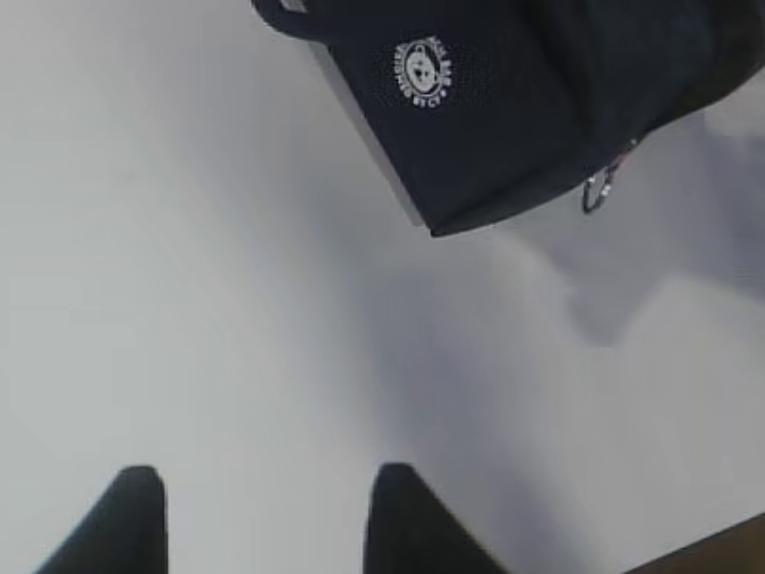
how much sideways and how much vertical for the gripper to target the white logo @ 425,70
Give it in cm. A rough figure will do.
7 centimetres right and 2 centimetres up.
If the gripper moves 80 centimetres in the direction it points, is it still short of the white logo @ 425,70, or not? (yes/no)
No.
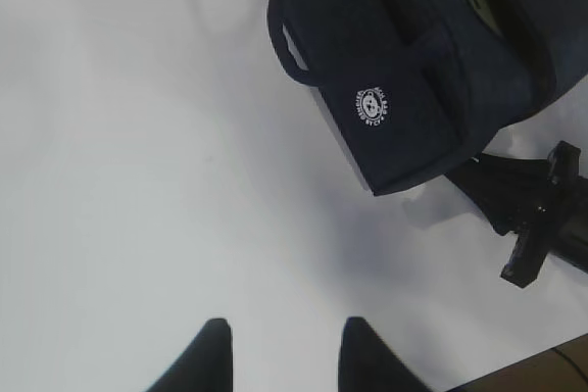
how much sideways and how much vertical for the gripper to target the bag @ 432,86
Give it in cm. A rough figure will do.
10 centimetres right and 4 centimetres up.
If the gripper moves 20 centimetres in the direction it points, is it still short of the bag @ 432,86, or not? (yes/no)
Yes.
